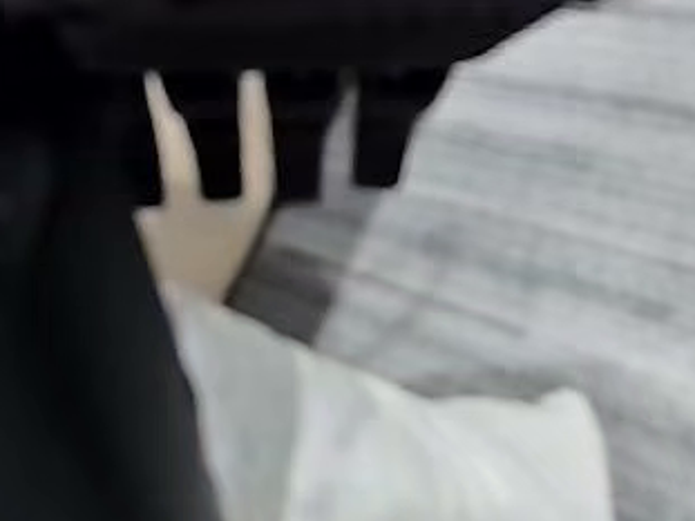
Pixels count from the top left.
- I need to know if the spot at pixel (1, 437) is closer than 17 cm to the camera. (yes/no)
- yes
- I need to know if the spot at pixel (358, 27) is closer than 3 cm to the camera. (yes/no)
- no
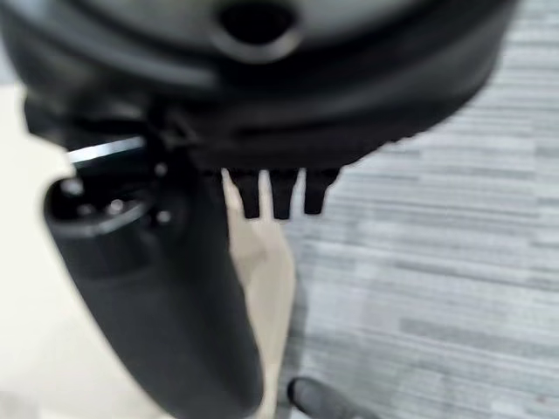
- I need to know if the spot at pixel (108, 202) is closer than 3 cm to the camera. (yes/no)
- no
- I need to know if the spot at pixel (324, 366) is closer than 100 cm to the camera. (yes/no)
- yes
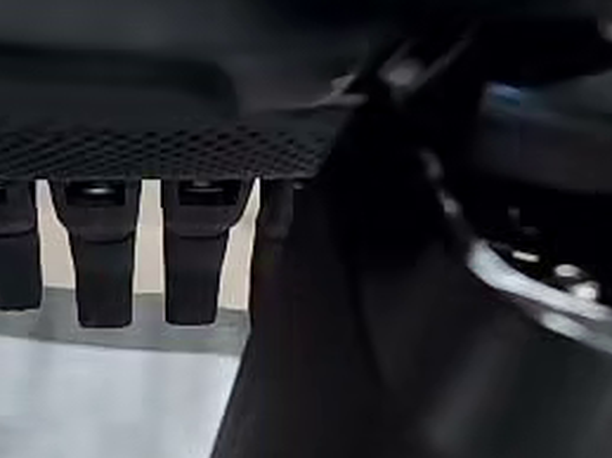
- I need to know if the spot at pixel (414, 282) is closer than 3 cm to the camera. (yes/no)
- no
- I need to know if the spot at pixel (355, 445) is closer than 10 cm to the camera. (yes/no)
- yes
